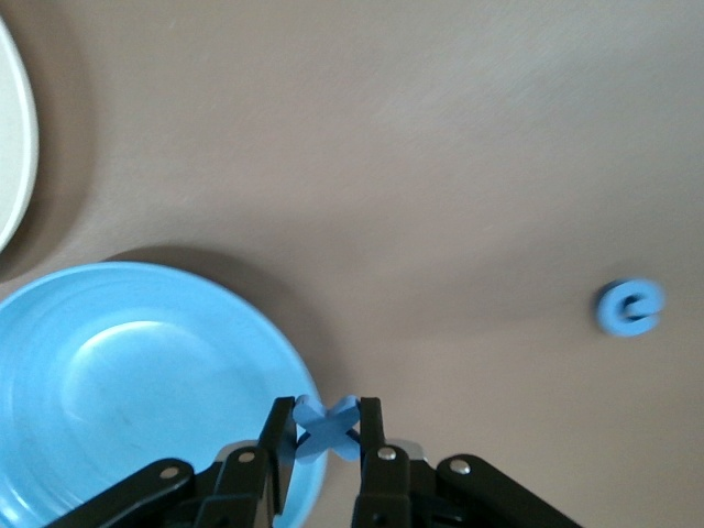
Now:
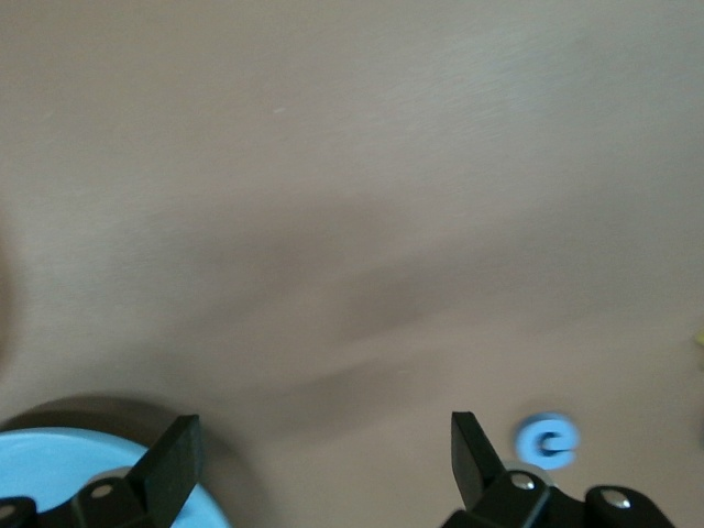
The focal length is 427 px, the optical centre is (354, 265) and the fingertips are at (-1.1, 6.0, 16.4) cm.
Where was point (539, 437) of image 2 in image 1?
[621, 302]
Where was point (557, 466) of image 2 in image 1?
[638, 333]
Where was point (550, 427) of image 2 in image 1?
[631, 291]
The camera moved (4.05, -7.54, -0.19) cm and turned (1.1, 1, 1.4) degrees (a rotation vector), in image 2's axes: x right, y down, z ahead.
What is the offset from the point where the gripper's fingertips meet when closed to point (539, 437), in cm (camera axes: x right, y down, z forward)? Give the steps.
In image 1: (621, 302)
Lens distortion: small
Corrected for the turn = (621, 302) rotated by (-1.1, -1, -1.4) degrees = (612, 303)
Parallax in y = 303 - 437 = -134 px
Pixels from centre = 303 - 265 = 38 px
Depth = (focal length × move down - pixels from centre × move ahead) / parallax = (427 × (-7.54) - 38 × (-0.19)) / (-134) = (-3219.58 - (-7.22)) / (-134) = -3212.36 / (-134) = 24.0 cm
Right of the camera = (x - centre x) × depth / focal length = (539 - 354) × 24.0 / 427 = 10.4 cm
Down from the camera = (y - centre y) × depth / focal length = (437 - 265) × 24.0 / 427 = 9.7 cm
Offset = (right, down, depth) - fingertips = (10.4, 9.7, 24.0) - (-1.1, 6.0, 16.4) = (11.5, 3.7, 7.6) cm
Would closing now pinch that exact spot? no
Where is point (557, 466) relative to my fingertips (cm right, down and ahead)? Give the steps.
In image 1: (638, 333)
Lens distortion: small
Corrected for the turn = (638, 333) rotated by (-1.1, -1, -1.4) degrees = (630, 334)
Parallax in y = 334 - 466 = -132 px
Pixels from centre = 334 - 265 = 69 px
Depth = (focal length × move down - pixels from centre × move ahead) / parallax = (427 × (-7.54) - 69 × (-0.19)) / (-132) = (-3219.58 - (-13.11)) / (-132) = -3206.47 / (-132) = 24.3 cm
Right of the camera ≈ 11.7 cm
Down from the camera ≈ 11.6 cm
Offset = (right, down, depth) - fingertips = (11.7, 11.6, 24.3) - (-1.1, 6.0, 16.4) = (12.8, 5.6, 7.9) cm
Would closing now pinch that exact spot? no
